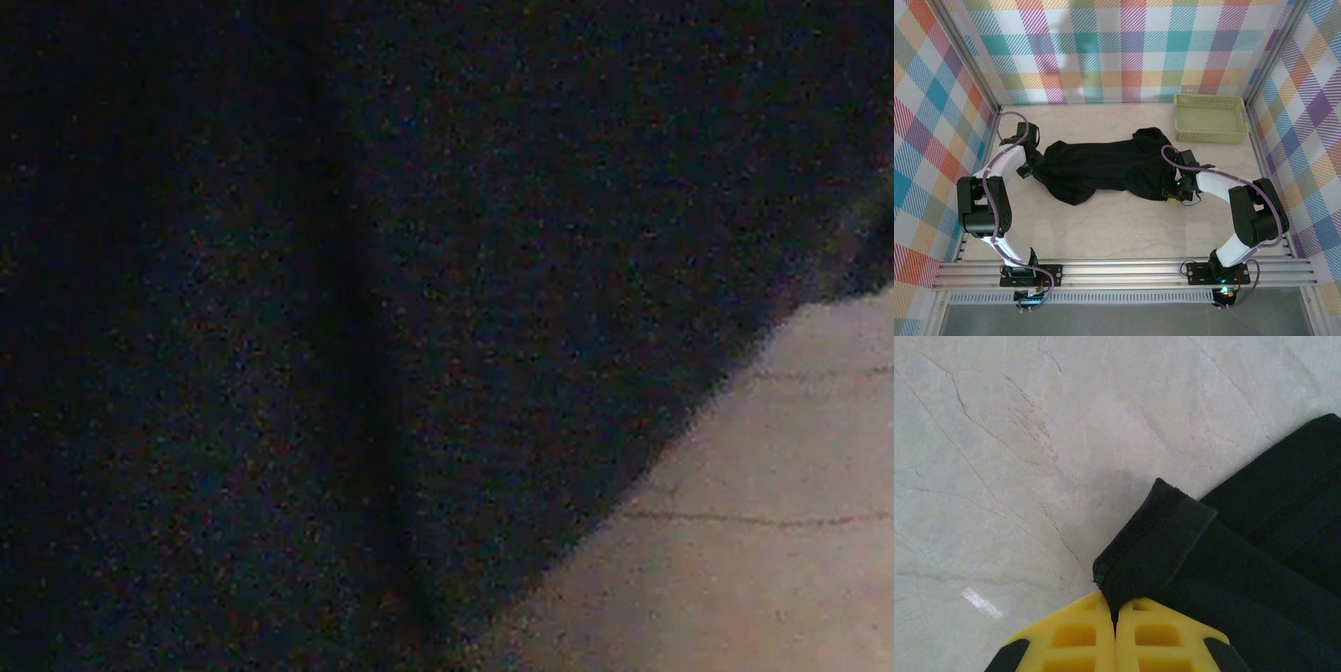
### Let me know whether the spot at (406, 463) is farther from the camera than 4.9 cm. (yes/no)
yes

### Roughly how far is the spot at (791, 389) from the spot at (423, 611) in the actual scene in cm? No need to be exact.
3

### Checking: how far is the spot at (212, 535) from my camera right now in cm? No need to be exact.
7

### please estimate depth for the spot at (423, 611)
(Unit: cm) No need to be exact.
8

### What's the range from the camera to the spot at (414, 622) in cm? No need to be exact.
8

